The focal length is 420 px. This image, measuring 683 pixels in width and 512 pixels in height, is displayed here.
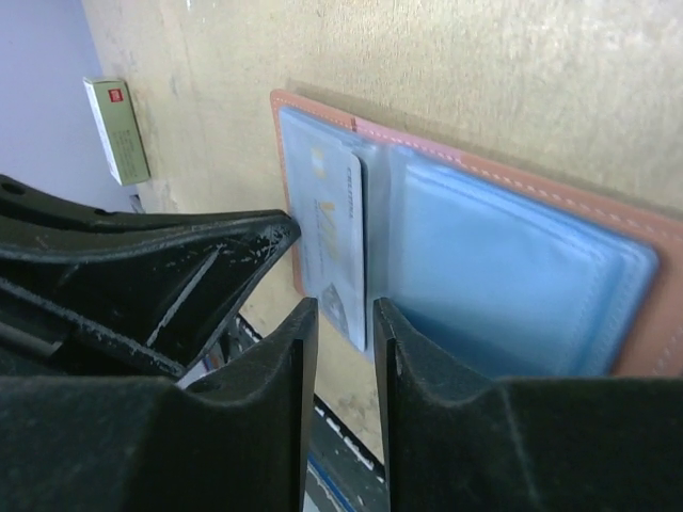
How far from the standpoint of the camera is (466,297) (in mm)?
118

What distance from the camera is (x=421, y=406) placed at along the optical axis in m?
0.06

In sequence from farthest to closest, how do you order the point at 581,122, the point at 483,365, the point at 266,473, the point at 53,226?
the point at 53,226
the point at 483,365
the point at 581,122
the point at 266,473

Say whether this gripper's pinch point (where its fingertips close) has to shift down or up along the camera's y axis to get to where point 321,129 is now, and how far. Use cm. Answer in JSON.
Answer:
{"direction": "up", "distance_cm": 6.2}

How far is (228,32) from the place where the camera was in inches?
8.07

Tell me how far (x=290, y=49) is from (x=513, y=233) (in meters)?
0.12

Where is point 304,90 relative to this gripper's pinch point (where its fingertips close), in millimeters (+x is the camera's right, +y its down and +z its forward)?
(-16, -84, 17)

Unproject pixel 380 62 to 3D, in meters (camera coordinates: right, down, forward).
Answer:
(0.010, -0.061, 0.127)

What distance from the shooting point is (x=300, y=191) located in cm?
17.7

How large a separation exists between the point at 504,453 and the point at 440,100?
99 mm

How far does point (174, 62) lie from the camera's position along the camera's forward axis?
29.0 cm

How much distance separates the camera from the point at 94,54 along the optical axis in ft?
1.85

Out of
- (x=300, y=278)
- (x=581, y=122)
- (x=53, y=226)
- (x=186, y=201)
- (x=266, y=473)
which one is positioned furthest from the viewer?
(x=186, y=201)

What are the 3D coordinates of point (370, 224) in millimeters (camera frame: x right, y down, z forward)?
(7, -13, 142)

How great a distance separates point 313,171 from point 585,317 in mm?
106

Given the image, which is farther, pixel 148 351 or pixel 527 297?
pixel 148 351

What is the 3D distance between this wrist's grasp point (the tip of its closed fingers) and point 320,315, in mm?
73

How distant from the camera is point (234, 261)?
184mm

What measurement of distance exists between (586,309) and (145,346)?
0.521 feet

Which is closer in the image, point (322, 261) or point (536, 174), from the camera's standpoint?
point (536, 174)

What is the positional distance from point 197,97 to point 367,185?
0.630 ft

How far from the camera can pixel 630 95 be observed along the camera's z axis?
7.7cm

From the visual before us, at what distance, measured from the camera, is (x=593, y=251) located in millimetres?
84

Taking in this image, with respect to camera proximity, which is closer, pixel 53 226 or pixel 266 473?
pixel 266 473

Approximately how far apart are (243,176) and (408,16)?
0.522 feet

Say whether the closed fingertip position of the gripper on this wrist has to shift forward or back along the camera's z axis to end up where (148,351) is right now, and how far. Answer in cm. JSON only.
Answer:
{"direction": "forward", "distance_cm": 2.2}

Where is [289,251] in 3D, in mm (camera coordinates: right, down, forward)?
(-32, -6, 228)
